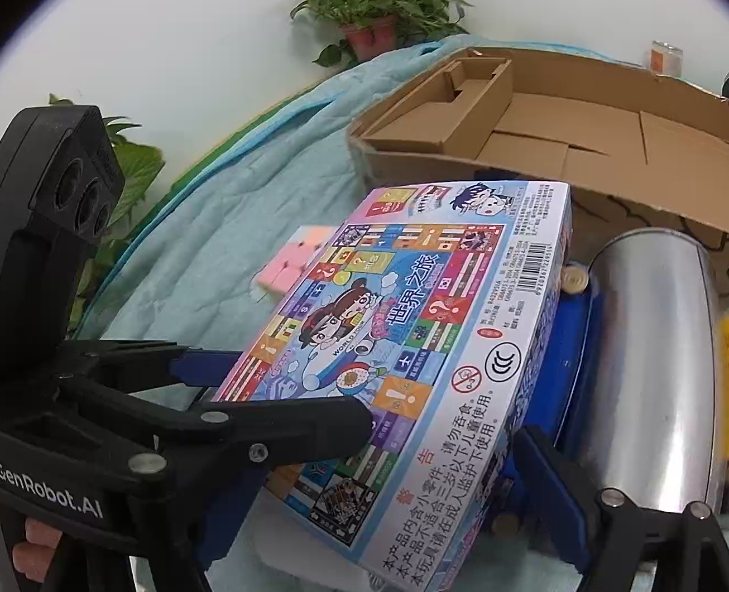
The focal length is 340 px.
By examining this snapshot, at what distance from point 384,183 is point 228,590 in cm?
31.3

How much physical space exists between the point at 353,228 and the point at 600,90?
0.445 metres

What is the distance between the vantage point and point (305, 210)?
0.349 meters

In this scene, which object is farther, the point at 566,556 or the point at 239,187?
the point at 239,187

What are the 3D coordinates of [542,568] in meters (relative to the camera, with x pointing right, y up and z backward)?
(0.085, -0.132, -0.110)

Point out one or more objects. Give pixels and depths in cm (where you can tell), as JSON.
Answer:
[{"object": "open cardboard carton", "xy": [613, 138], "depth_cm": 29.0}, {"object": "silver can", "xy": [652, 355], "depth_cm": 9.5}, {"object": "plant", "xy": [373, 3]}]

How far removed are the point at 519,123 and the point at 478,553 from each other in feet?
1.399

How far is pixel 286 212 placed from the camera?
1.176 feet

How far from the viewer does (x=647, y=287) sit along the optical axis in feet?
0.366

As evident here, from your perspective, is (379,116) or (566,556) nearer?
(566,556)

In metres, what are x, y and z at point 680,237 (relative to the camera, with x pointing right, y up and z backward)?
(0.156, 0.035, -0.115)

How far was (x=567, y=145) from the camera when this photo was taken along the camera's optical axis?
29.8cm

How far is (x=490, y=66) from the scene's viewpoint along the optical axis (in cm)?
36.2

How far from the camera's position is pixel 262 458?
7.4 cm

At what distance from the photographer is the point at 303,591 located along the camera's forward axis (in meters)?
0.134

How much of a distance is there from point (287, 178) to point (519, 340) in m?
0.377

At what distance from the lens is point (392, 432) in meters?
0.102

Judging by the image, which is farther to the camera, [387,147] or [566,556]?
[387,147]
